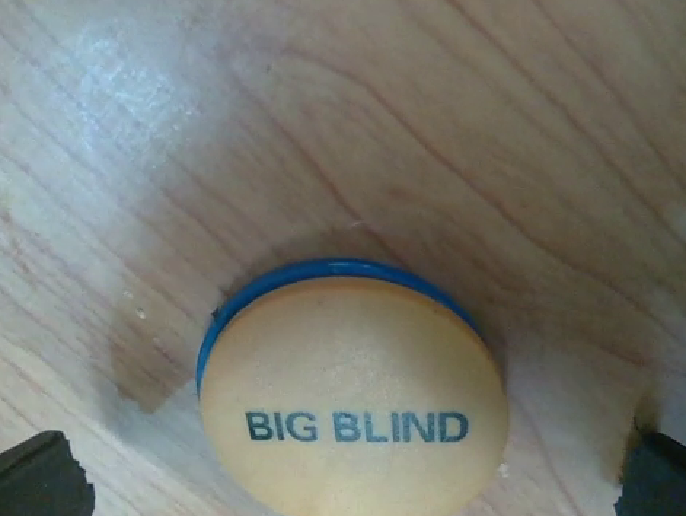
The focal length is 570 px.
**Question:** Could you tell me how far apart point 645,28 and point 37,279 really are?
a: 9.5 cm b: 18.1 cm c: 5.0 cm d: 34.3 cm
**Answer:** a: 9.5 cm

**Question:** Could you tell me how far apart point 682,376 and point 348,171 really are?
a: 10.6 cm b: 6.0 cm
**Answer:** b: 6.0 cm

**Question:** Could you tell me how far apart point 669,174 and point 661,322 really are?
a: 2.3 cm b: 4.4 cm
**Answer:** a: 2.3 cm

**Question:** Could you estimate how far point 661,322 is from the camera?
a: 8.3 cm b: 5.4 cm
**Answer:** a: 8.3 cm

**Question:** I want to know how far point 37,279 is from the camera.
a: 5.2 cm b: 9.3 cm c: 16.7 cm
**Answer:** b: 9.3 cm

